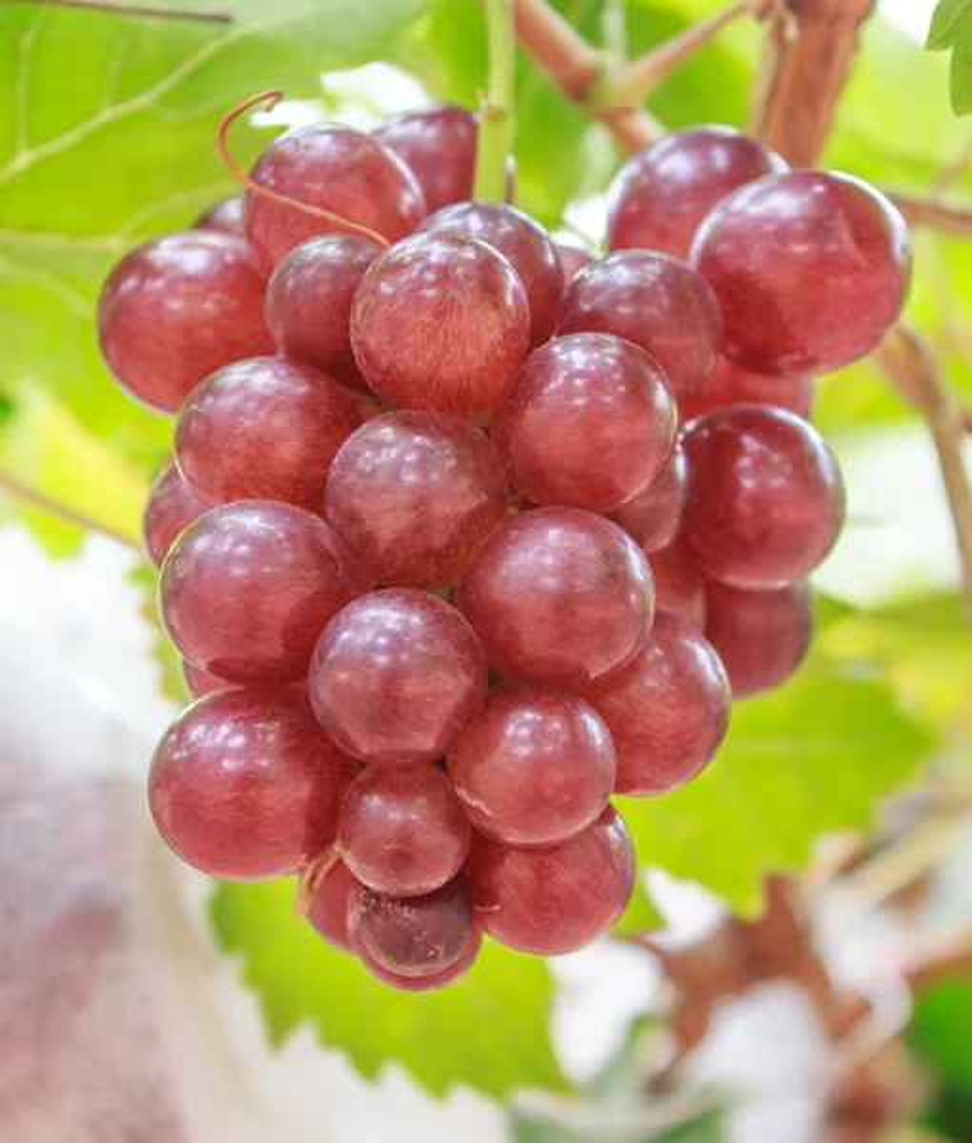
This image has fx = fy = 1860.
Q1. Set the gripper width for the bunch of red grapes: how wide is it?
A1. about 10.3 centimetres

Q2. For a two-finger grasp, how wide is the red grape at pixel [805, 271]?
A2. about 2.6 centimetres

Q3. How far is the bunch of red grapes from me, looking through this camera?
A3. about 21.9 centimetres

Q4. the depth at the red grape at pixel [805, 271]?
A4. about 23.8 centimetres

